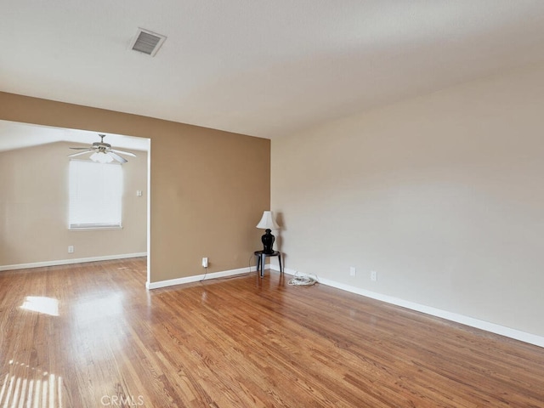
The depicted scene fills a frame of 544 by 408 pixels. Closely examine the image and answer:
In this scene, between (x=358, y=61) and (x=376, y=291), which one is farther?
(x=376, y=291)

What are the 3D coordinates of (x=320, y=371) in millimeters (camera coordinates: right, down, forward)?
(362, 1260, 2131)

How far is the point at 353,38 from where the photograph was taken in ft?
7.17

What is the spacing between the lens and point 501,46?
228cm

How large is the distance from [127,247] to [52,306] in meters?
3.13

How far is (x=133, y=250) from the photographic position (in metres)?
6.56

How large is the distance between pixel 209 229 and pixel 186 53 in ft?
9.70

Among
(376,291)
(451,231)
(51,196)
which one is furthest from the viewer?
(51,196)

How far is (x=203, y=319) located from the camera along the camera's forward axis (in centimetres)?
310

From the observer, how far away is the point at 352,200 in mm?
4090

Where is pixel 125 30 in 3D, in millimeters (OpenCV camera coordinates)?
(-1079, -1279, 2078)

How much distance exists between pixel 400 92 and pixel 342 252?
226cm

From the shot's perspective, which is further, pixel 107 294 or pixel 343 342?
pixel 107 294

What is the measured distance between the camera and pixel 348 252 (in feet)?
13.6

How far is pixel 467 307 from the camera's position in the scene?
2.96 m

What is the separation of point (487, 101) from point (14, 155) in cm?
730

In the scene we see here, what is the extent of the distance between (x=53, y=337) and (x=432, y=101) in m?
4.63

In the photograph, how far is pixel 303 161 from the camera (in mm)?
4891

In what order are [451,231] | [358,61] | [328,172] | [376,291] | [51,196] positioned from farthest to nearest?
[51,196] → [328,172] → [376,291] → [451,231] → [358,61]

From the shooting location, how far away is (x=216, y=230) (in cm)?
486

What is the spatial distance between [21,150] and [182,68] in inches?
183

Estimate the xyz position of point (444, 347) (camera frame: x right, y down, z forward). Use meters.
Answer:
(1.54, 1.27, 2.51)

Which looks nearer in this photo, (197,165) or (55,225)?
(197,165)
